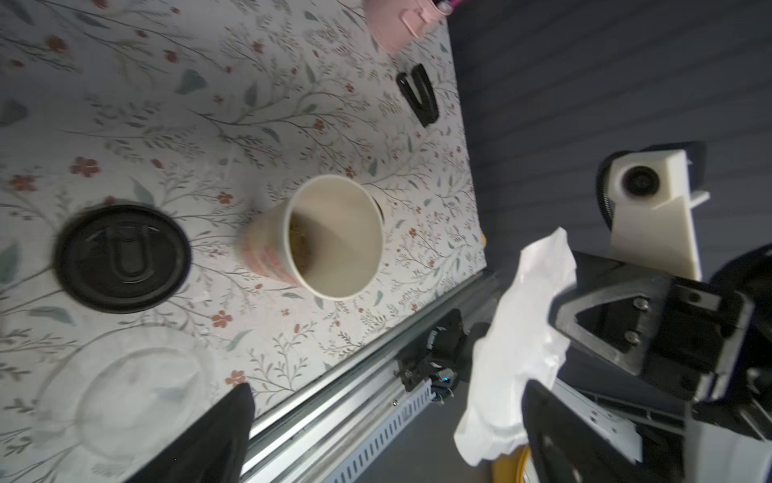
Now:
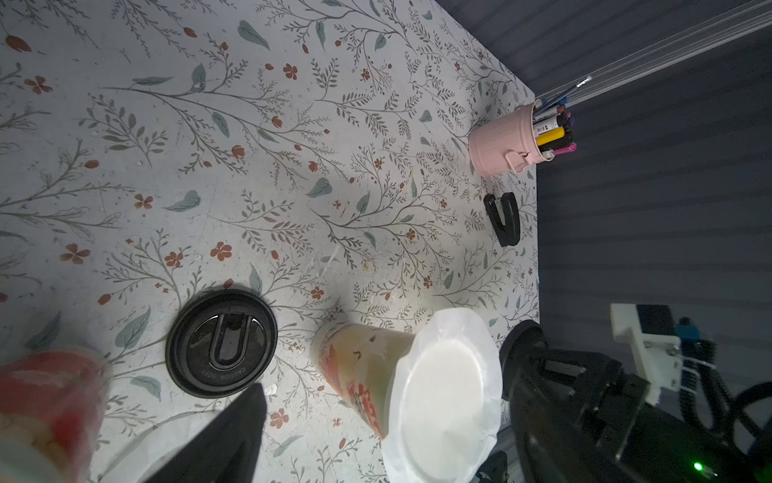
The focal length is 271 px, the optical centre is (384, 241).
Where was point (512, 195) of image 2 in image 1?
[421, 67]
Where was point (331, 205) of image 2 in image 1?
[211, 101]
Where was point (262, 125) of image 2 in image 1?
[79, 7]
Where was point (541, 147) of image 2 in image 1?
[435, 1]
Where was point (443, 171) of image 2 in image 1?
[341, 51]
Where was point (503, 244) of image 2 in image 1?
[424, 124]
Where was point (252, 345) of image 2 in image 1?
[157, 251]
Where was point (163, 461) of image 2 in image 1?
[103, 376]
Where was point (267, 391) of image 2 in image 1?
[200, 297]
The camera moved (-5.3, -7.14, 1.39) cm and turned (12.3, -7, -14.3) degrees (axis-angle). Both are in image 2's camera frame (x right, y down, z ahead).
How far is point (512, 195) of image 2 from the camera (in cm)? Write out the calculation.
In image 1: (421, 67)
Lens distortion: small, but non-square pixels can throw off triangulation
Depth by eye: about 49.5 cm
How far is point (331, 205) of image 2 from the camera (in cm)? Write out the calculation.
In image 1: (211, 101)
Lens distortion: small, but non-square pixels can throw off triangulation
Depth by eye: about 32.7 cm
